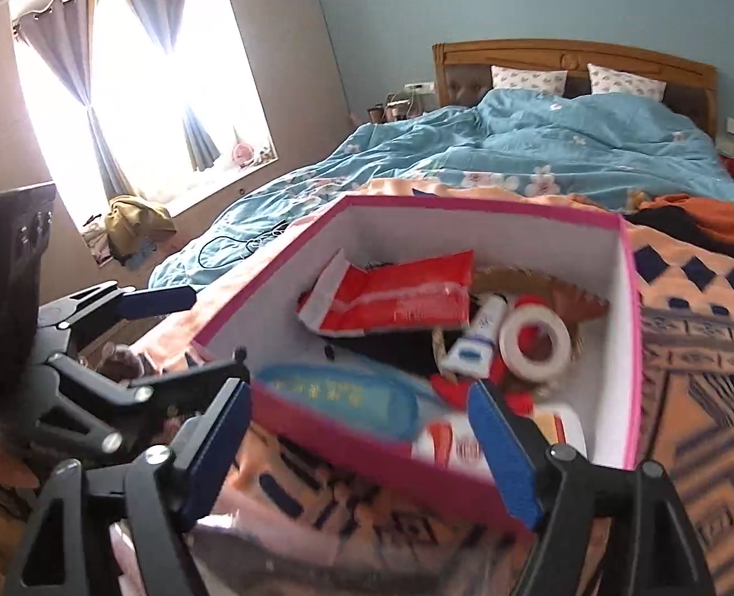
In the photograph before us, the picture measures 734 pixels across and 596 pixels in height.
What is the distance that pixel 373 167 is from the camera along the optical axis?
1067 mm

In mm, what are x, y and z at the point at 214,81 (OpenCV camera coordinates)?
(-1079, -1553, 1926)

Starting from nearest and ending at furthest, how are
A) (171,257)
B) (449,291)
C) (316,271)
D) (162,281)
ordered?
(449,291), (316,271), (162,281), (171,257)

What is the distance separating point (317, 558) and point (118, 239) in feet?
6.707

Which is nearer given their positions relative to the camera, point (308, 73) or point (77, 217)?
point (77, 217)

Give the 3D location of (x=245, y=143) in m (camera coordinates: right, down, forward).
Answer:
(-0.915, -1.170, 2.308)

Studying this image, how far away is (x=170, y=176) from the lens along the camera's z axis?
2007 millimetres

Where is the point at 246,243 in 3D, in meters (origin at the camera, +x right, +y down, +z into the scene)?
(-0.328, -0.149, 0.888)

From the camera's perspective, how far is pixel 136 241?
1.664 meters

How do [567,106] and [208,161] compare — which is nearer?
[567,106]

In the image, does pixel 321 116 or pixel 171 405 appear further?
pixel 321 116

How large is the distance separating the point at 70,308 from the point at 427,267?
0.303 m

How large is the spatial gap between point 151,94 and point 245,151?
0.872m

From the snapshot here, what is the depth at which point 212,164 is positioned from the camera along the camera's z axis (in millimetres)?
2175

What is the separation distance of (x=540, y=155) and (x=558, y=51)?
3.627 ft

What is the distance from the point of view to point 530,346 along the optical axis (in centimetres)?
25.6

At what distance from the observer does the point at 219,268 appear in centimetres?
81.8

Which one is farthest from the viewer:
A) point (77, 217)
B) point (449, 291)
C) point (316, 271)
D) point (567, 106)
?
point (77, 217)

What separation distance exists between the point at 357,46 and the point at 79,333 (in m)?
2.796

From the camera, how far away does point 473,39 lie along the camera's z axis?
5.302ft

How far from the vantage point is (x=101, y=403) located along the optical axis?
10.0 cm

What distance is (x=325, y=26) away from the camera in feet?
6.976

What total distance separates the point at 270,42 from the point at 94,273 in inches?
76.85
